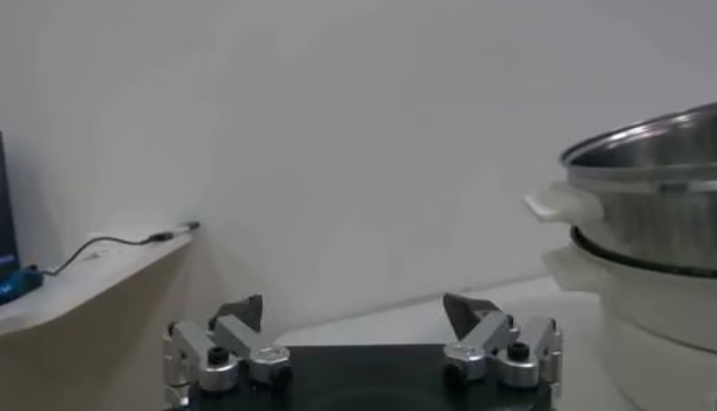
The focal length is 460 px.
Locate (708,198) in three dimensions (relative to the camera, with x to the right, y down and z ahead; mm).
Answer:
(205, -4, 281)

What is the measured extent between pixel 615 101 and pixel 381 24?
35.7 cm

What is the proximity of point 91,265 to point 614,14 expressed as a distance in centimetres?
82.1

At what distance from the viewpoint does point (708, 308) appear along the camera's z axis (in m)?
0.297

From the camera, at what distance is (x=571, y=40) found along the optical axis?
2.181ft

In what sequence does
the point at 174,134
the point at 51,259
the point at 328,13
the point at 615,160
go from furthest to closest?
the point at 51,259 → the point at 174,134 → the point at 328,13 → the point at 615,160

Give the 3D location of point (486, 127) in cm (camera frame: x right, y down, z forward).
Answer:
(19.2, -11.8, 69.8)

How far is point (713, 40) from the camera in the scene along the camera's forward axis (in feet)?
2.129

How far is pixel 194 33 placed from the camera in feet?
2.338

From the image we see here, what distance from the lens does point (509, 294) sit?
0.692m

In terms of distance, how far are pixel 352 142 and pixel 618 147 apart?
14.44 inches

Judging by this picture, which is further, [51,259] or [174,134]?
[51,259]

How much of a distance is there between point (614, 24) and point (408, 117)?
31.1 cm

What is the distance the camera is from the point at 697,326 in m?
0.306

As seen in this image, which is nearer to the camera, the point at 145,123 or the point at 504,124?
the point at 504,124

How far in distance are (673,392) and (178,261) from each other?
705 mm

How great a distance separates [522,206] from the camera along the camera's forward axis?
715 mm

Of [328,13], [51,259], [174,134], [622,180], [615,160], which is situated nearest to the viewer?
[622,180]

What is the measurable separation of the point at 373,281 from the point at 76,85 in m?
0.612

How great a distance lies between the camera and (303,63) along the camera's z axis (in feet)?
2.314

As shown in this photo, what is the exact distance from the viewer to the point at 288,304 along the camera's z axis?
78.1 cm

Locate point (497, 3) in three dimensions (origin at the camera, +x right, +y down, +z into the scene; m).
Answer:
(0.200, -0.292, 0.665)

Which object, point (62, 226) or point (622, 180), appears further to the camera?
point (62, 226)
